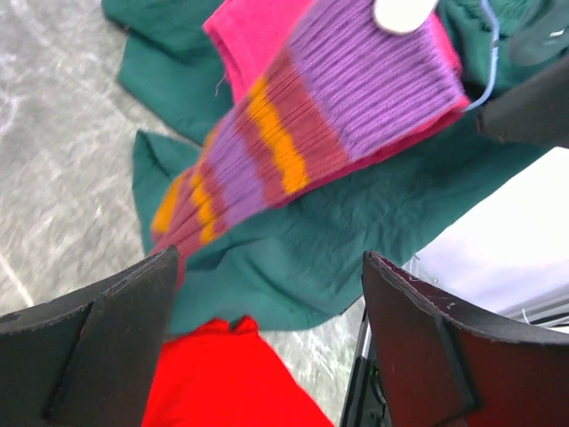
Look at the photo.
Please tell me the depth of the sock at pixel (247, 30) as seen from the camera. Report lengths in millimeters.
380

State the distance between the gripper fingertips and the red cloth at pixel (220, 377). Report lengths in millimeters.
201

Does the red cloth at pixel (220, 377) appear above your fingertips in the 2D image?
no

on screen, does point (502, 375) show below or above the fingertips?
below

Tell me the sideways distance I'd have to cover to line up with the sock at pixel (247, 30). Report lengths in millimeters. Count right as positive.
-38

